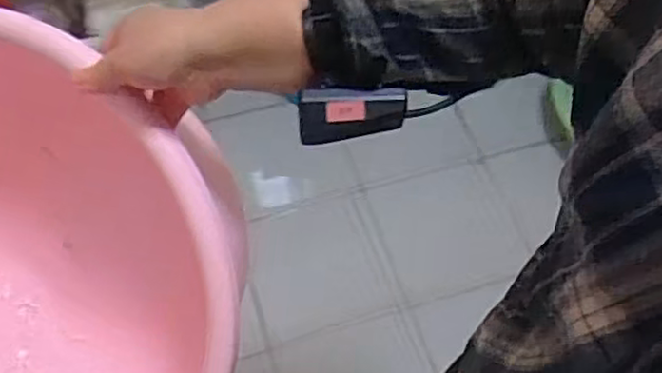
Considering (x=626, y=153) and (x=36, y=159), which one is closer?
(x=626, y=153)

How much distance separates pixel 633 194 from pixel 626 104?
0.112 ft

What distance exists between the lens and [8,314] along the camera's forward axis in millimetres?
797

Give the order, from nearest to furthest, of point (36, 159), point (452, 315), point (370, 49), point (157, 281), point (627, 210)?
point (627, 210), point (370, 49), point (36, 159), point (157, 281), point (452, 315)

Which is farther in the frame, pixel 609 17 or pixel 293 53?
pixel 293 53

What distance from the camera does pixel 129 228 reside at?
826mm

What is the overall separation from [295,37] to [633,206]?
9.93 inches

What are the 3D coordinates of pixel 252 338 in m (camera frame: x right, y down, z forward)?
(-0.169, 0.327, 1.478)

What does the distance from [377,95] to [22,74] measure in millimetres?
435

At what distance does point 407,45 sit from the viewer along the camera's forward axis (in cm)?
42.3

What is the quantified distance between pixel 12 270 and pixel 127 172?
174 millimetres

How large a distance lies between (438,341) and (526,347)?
3.869 feet

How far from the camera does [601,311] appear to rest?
27.8 cm

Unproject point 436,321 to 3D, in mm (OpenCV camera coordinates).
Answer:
(238, 304, 1551)

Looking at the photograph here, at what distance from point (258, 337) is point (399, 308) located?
0.318 meters

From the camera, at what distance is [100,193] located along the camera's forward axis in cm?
80.2

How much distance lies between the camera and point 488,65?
1.424 feet

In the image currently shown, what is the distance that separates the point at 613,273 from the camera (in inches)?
10.60

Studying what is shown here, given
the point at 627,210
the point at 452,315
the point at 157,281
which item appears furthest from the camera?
the point at 452,315

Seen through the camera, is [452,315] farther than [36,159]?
Yes

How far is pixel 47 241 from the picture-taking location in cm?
79.9

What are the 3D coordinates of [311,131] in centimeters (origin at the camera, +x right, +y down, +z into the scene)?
(-1.3, -3.6, 44.6)

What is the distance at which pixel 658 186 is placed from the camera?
247 millimetres
